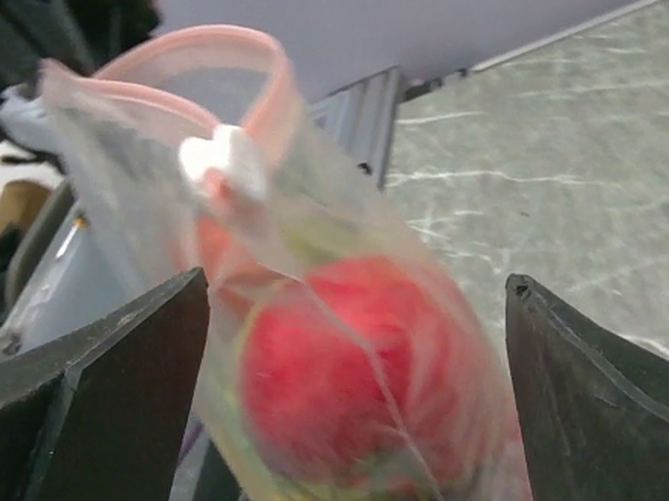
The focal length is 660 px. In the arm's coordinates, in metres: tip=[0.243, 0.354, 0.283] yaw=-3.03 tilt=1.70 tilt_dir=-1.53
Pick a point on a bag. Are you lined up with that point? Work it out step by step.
Bag: pixel (355, 404)
Going straight down, the gripper lands: below the picture
Error right in the picture ≈ -0.022 m
Error up in the picture ≈ -0.004 m
Picture right, in the arm's axes = (cos(yaw), sin(yaw)) = (cos(-3.03), sin(-3.03)) = (-0.994, -0.111)
Picture up, in the arm's axes = (-sin(yaw), cos(yaw)) = (0.111, -0.994)
Move = error right × picture right + error up × picture up = -0.022 × (-0.994, -0.111) + (-0.004) × (0.111, -0.994) = (0.021, 0.006) m
Target = tip + move = (0.243, 0.354) + (0.021, 0.006) = (0.264, 0.360) m
Distance to move = √(0.021² + 0.006²) = 0.022 m
Lined up (within 0.02 m)? 0.022 ≥ 0.02, so no
